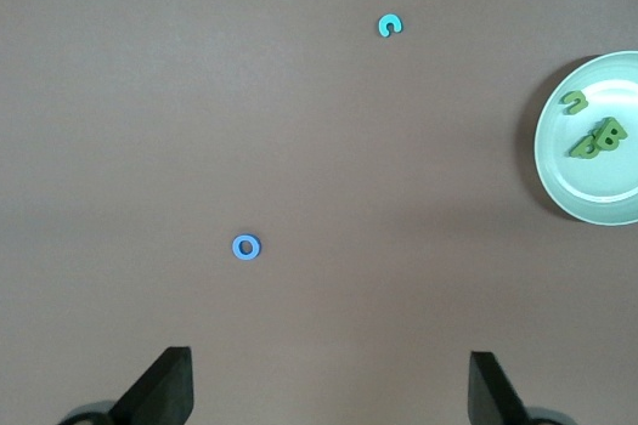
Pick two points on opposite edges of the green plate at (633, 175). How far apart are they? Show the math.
Physical size ~ 19.8 cm
Edges: (622, 51), (622, 224)
Size in pixels = 224 - 51 = 173 px
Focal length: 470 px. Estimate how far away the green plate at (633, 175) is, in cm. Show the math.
Distance = focal length * physical size / size in pixels = 470 * 19.8 / 173 = 53.8 cm
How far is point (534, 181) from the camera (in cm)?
56.7
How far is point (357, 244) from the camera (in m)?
0.585
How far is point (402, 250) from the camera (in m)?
0.587
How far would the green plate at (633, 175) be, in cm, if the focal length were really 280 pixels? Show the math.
Distance = focal length * physical size / size in pixels = 280 * 19.8 / 173 = 32.0 cm
